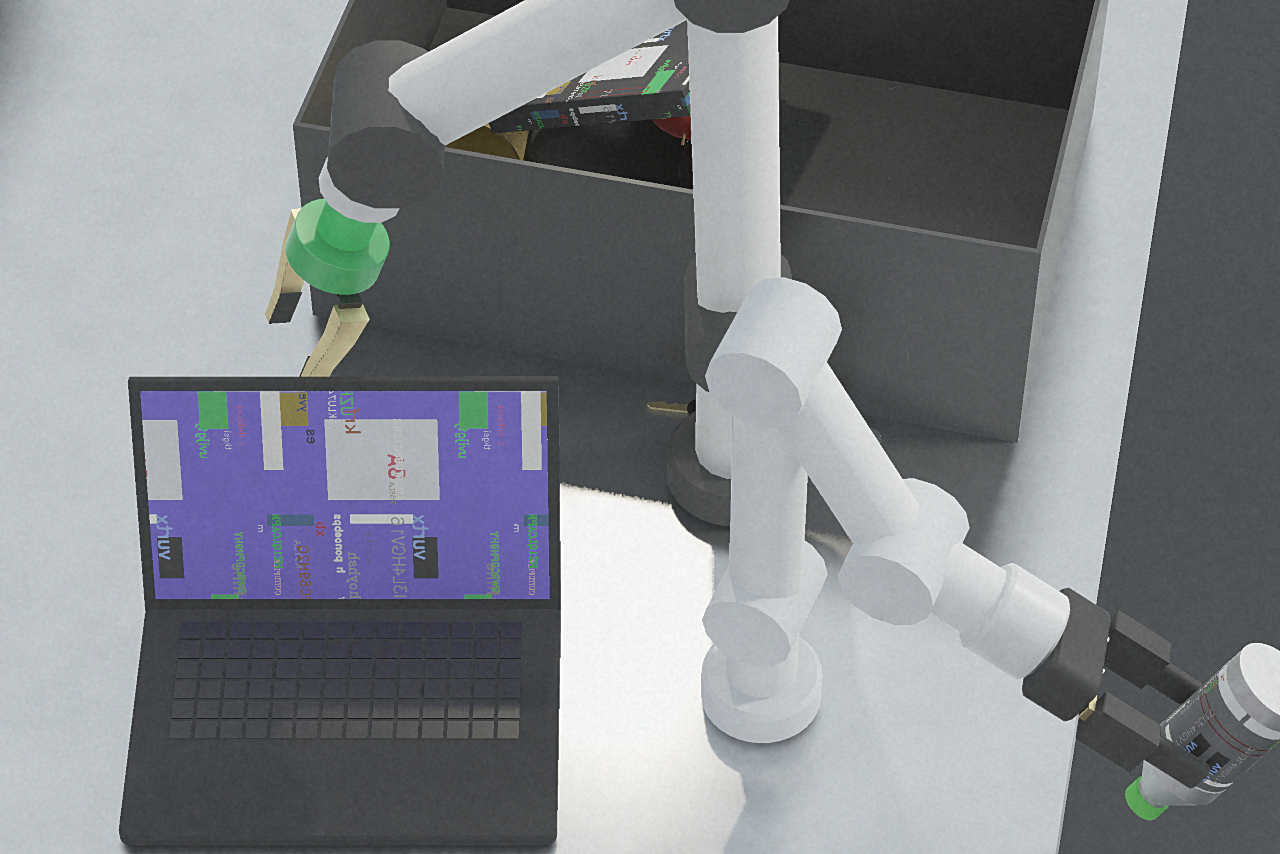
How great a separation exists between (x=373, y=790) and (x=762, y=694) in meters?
0.299

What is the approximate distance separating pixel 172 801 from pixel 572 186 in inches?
22.53

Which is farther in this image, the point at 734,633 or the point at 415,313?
the point at 415,313

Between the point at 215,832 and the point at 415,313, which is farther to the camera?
the point at 415,313

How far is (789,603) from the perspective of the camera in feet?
8.200

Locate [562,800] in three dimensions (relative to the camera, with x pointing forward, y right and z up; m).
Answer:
(2.563, -0.058, -0.279)

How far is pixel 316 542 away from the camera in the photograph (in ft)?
8.663

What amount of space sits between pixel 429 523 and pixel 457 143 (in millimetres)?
485

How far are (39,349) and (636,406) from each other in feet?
1.647

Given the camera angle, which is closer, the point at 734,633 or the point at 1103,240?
the point at 734,633

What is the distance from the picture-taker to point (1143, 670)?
2462 mm

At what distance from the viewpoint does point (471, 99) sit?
2424mm

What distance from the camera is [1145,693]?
3.440 meters

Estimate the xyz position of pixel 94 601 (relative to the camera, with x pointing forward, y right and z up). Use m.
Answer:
(2.688, -0.427, -0.137)

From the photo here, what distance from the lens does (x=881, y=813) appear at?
100.58 inches

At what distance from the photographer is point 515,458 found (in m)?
2.608

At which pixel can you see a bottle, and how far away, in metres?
(1218,732), 2.402 metres

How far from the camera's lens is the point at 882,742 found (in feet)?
8.523
